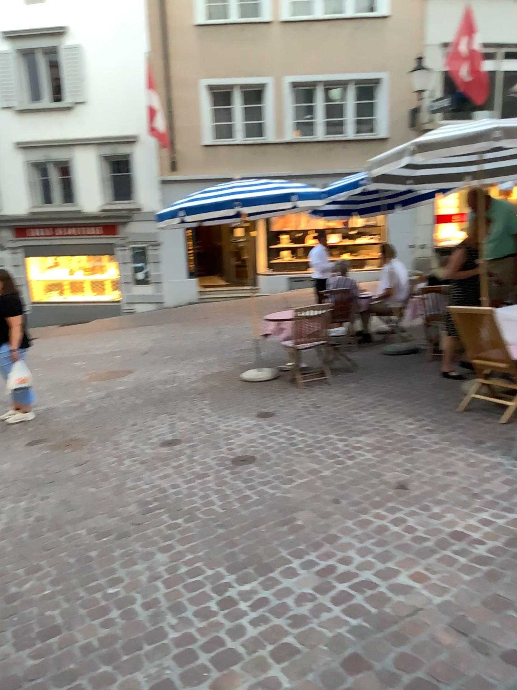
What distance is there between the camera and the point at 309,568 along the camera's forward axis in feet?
8.71

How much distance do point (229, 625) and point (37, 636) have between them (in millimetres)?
808

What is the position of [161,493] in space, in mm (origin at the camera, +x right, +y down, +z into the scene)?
(-625, 1015, 3744)

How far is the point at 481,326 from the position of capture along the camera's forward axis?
4.57 metres

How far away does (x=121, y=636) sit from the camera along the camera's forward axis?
7.64 feet

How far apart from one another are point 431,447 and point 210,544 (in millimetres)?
1823

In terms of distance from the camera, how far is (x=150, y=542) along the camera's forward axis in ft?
10.2

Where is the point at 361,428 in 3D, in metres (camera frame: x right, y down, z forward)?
(0.83, 0.73, 4.60)

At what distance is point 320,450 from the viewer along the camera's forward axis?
4.22m

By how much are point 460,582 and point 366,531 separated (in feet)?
2.01

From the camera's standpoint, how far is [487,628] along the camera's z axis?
2.12 metres

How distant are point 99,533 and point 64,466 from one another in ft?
4.48

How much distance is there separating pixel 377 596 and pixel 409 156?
3.40 meters

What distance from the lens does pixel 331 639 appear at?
7.07 feet

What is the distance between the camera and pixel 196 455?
439cm

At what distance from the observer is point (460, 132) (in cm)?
427

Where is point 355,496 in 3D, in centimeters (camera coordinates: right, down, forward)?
(58, 93, 338)
